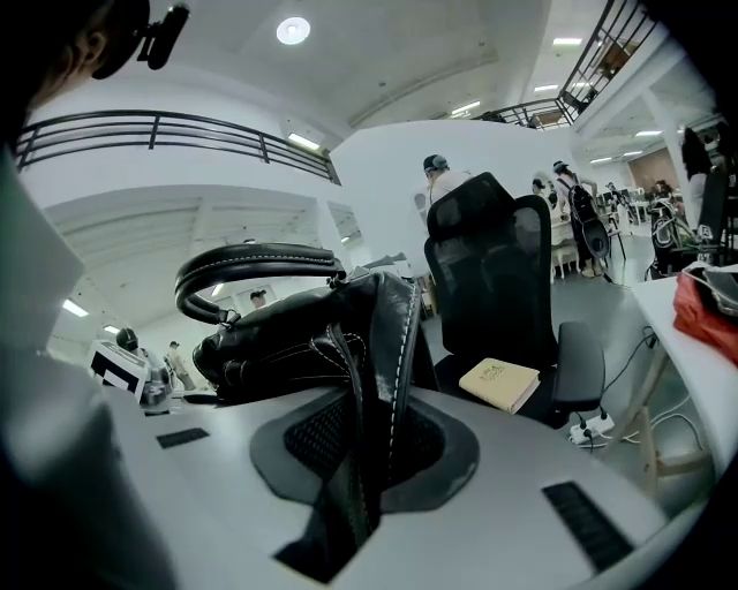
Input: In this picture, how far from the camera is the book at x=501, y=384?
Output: 42 cm.
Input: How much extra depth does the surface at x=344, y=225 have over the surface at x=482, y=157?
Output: 266 cm.
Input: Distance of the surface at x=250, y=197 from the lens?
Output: 170 cm.
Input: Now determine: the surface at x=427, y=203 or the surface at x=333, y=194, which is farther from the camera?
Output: The surface at x=333, y=194.
